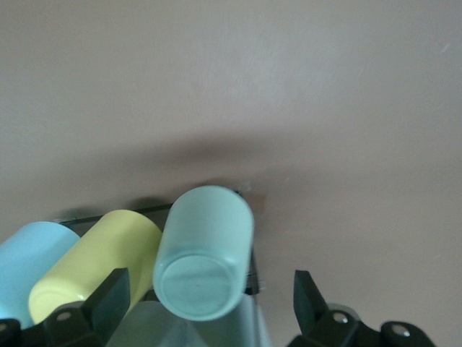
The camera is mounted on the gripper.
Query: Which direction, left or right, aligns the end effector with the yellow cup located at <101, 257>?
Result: Left
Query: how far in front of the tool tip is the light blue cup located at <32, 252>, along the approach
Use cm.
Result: 5.6 cm
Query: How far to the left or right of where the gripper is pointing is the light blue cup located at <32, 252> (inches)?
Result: 5.8 in to the left
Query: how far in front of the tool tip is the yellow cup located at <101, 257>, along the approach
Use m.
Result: 0.036 m
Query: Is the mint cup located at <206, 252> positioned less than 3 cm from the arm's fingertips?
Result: Yes
